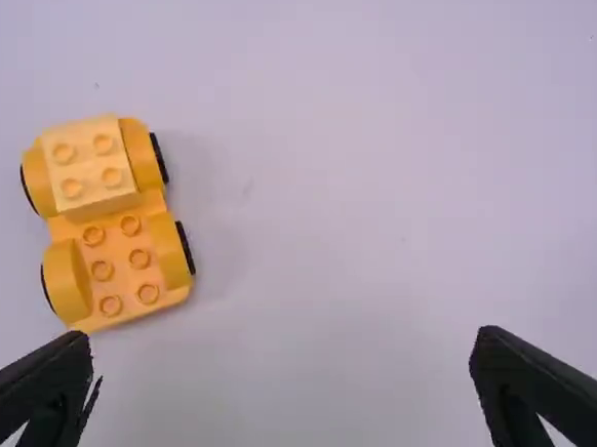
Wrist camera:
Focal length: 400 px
Would the tool's pointing direction hit within 5 cm of the pale yellow block located at [84, 165]? Reply YES or NO.
NO.
How far back from the lens is the pale yellow block located at [84, 165] (centimeters)? Just the number.
16.9
